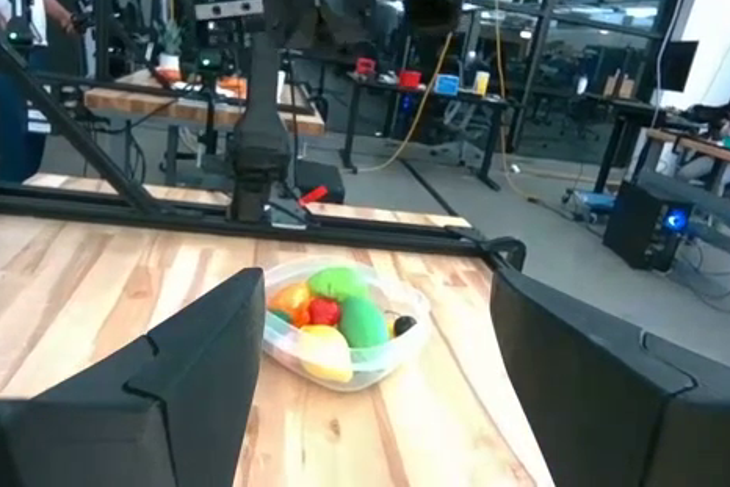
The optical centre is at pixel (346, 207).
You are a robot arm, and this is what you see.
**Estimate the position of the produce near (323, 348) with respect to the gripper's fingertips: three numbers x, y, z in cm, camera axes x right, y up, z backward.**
(-2.9, -10.6, -32.7)

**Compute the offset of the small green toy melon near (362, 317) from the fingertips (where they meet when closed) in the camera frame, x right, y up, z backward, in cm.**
(0.5, -8.7, -36.6)

